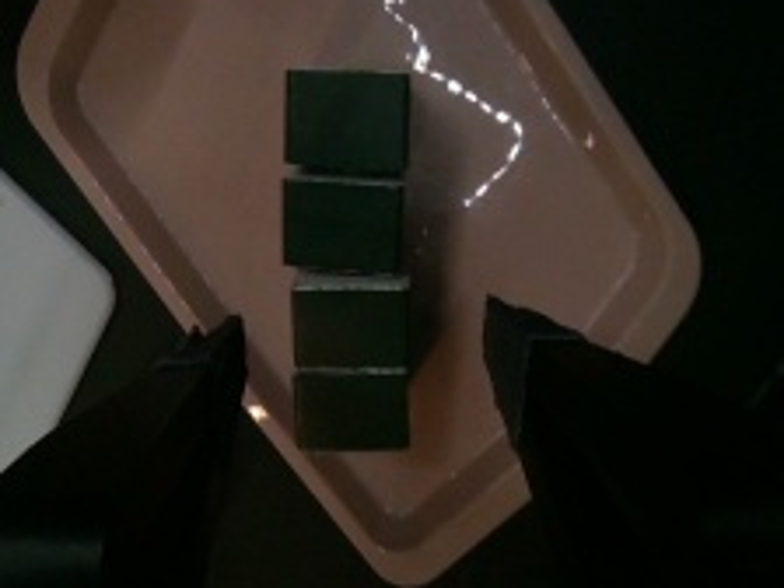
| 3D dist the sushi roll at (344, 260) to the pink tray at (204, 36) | 83 mm. |
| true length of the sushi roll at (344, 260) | 34 mm. |
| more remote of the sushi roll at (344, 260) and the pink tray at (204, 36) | The pink tray. |
